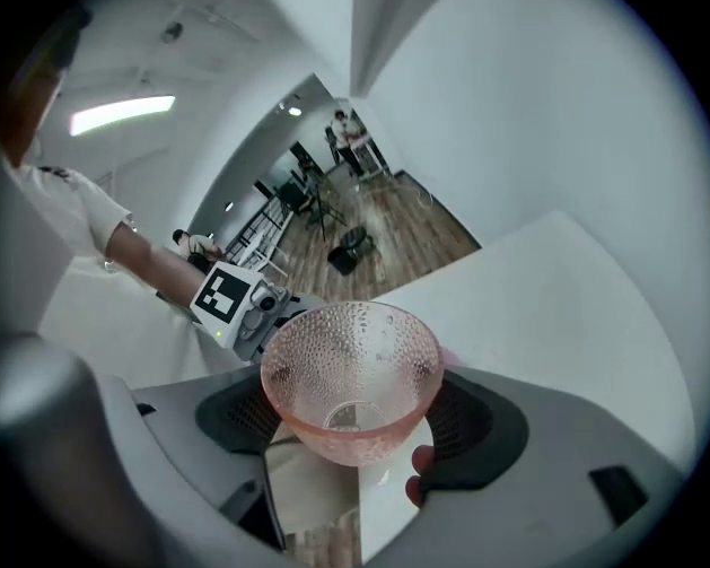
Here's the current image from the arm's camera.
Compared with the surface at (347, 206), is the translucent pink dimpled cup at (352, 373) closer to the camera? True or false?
true
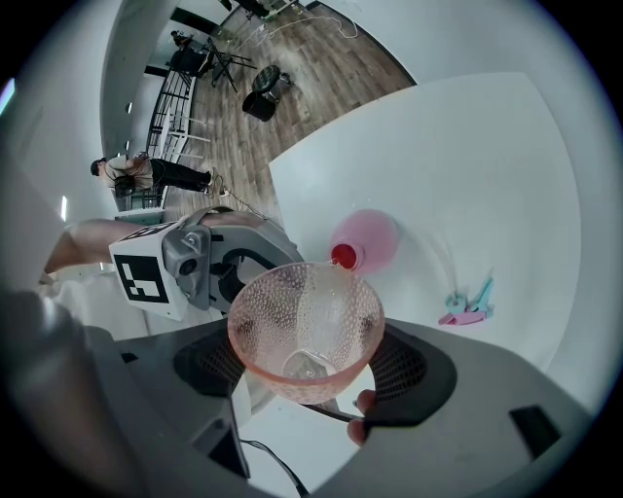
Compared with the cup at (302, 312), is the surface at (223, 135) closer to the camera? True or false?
false
